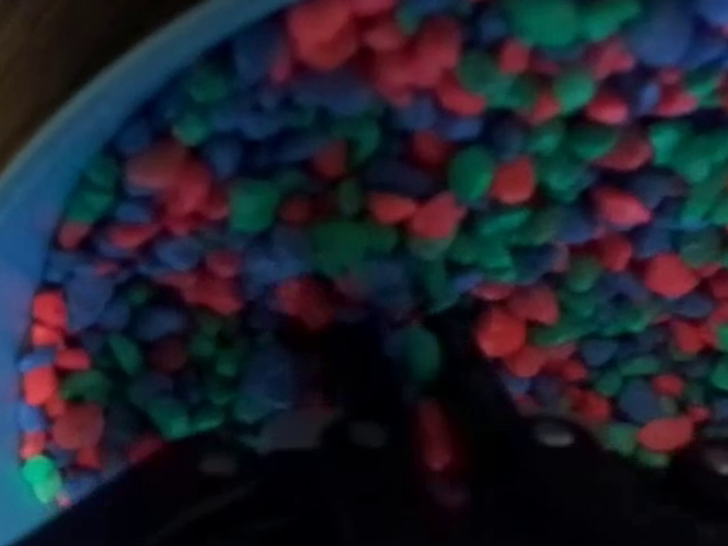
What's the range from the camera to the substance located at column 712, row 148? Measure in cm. Roughly 15.4 cm
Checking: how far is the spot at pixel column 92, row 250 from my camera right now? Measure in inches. Roughly 6.0 in
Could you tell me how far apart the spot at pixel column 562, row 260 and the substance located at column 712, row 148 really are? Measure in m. Roughly 0.030 m
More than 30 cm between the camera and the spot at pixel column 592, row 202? No
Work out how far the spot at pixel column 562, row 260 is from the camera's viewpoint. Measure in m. Roughly 0.174 m
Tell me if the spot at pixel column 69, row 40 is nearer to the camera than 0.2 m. Yes
